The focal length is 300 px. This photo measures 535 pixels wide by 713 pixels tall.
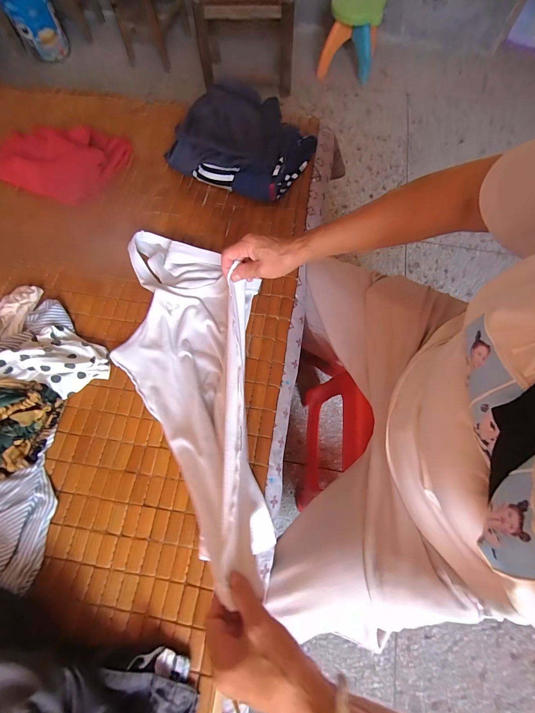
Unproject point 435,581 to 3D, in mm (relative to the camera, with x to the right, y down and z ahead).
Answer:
(177, 237, 312)

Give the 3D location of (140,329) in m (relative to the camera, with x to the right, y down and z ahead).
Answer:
(-0.222, -0.048, 0.517)

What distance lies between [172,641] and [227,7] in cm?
184.6

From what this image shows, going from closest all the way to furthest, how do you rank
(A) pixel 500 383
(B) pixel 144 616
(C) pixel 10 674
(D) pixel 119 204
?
(A) pixel 500 383
(C) pixel 10 674
(B) pixel 144 616
(D) pixel 119 204

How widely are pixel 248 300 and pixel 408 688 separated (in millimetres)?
972

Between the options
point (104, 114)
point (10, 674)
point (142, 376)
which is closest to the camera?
point (10, 674)

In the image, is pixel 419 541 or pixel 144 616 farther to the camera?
pixel 144 616

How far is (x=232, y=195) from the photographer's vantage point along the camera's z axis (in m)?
0.623

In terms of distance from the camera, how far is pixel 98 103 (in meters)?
0.701

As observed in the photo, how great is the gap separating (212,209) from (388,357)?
0.474 metres

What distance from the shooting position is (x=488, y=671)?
710 millimetres

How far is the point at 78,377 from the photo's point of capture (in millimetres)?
490

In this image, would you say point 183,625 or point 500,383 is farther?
point 183,625

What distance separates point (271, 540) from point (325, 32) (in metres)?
2.078

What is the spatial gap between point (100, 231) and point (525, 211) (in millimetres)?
673

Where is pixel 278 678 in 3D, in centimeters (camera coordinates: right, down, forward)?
(0.9, 25.4, 23.3)

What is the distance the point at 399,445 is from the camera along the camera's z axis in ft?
1.091

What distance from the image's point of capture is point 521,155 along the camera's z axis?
273 millimetres

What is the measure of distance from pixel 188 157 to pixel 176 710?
0.852m

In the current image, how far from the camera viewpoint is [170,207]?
2.024 ft

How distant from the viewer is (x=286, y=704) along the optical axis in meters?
0.226

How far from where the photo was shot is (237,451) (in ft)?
1.162

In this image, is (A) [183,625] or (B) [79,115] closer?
(A) [183,625]
